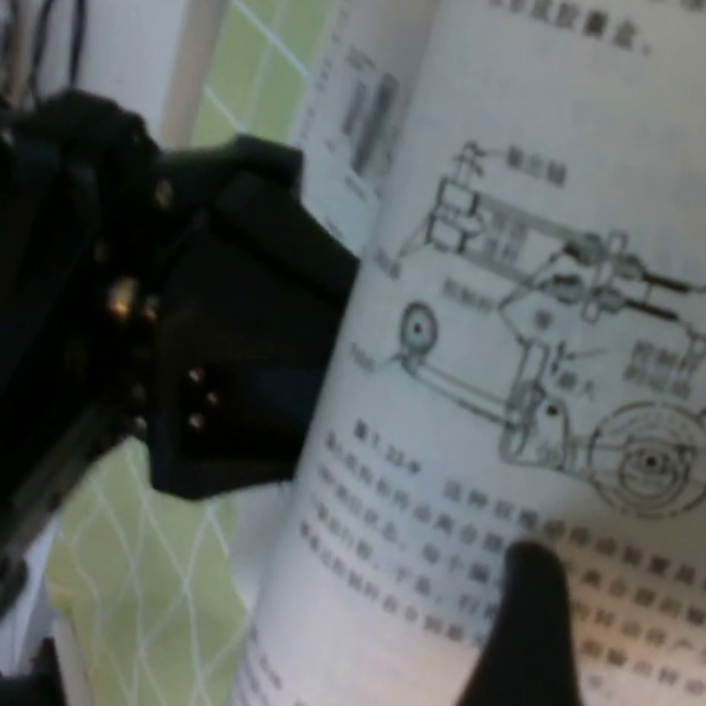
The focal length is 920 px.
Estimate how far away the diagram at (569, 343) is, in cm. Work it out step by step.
True span: about 3.2 cm
Opposite edges: (511, 464), (623, 232)
Apparent span = sqrt((623 - 511)^2 + (464 - 232)^2) = 258 px
Distance = focal length * true span / apparent span = 920 * 3.2 / 258 = 11.4 cm
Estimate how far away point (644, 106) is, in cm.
10.4
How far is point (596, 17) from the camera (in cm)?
10.5
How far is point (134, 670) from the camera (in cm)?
42.6
